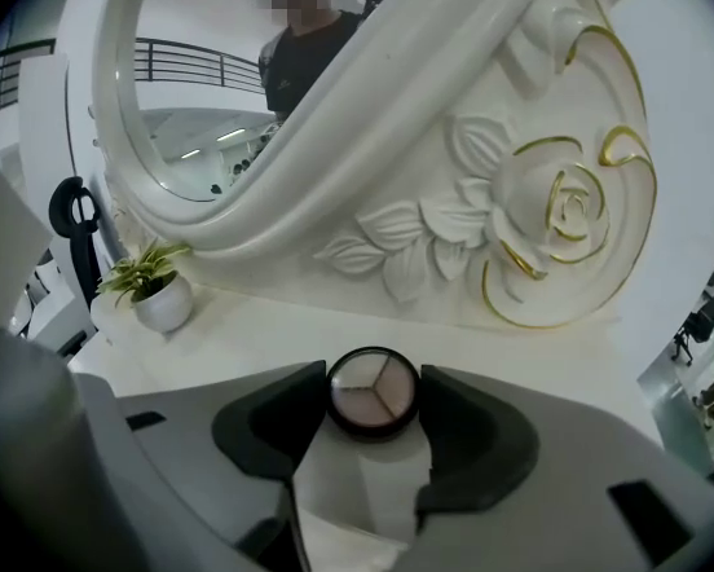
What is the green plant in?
A white pot
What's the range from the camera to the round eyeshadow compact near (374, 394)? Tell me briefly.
3.4 inches from the camera.
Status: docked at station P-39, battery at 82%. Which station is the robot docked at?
Station P-39
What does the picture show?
A gripper holds a small round item over a white surface, with an ornate white mirror frame and a potted plant behind it.
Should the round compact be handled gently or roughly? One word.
Gently
